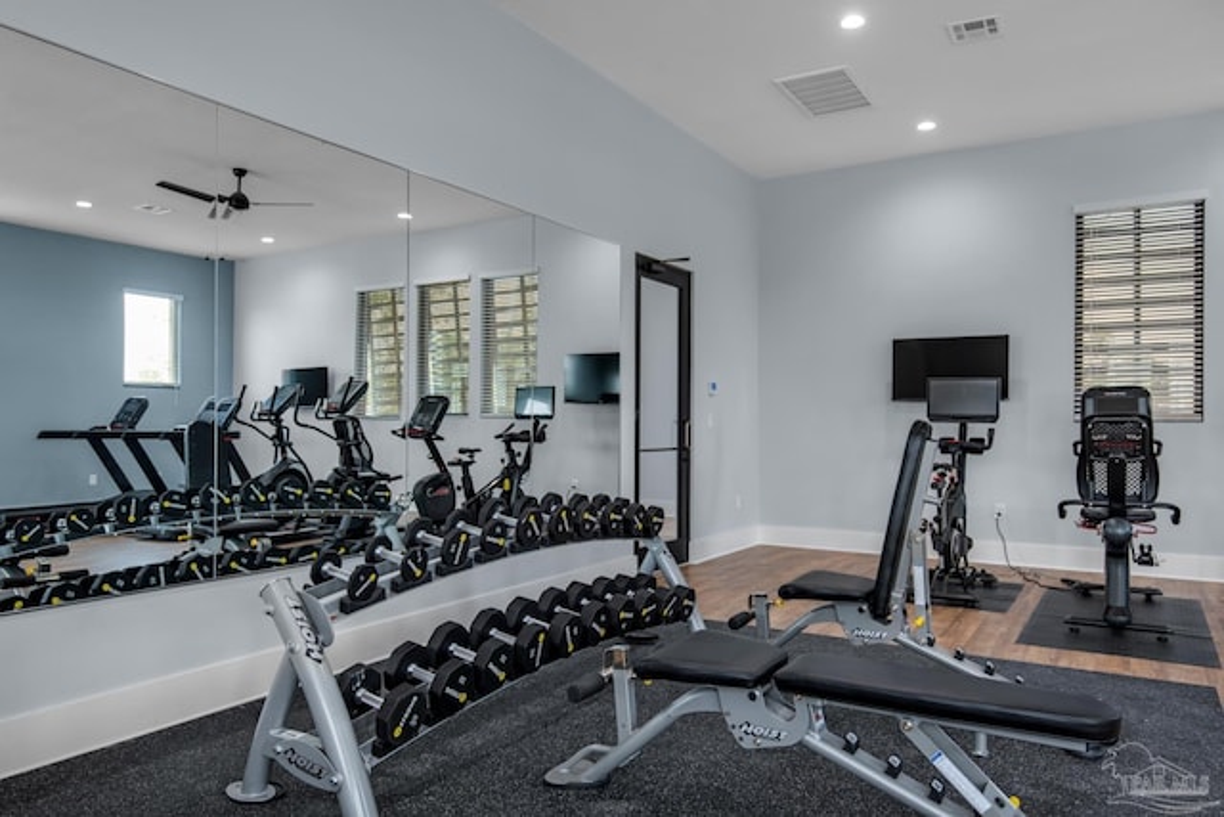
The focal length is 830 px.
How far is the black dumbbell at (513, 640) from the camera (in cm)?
267.8
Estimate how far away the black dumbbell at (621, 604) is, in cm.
323.6
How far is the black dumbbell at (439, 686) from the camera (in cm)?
236.1
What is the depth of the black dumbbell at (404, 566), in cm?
264.8
